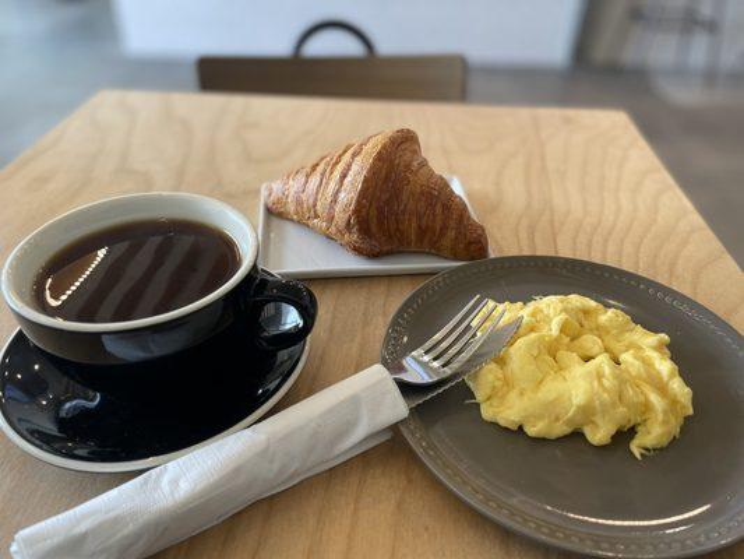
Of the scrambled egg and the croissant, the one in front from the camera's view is the scrambled egg.
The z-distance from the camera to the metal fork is 44 centimeters.
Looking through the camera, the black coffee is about 42 centimeters away.
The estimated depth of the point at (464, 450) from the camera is 40 centimeters.
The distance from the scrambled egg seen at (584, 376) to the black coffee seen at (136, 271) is 24 centimeters.
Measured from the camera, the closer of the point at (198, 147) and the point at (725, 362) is the point at (725, 362).
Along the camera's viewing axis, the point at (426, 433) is 40 centimeters out.
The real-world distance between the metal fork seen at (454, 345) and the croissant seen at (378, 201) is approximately 14 centimeters.
